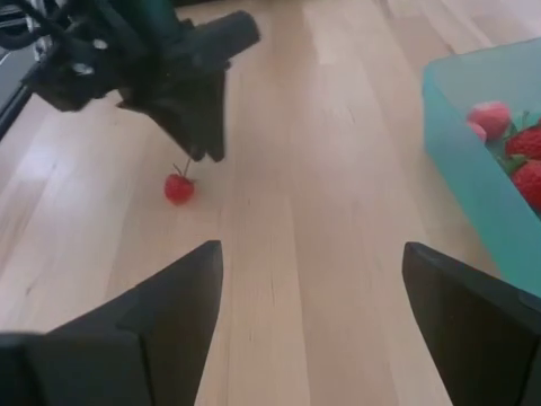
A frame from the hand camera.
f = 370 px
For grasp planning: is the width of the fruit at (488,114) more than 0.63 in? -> Yep.
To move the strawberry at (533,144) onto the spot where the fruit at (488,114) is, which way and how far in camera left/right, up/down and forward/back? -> 0.7 in left, 1.1 in up, 1.1 in forward.
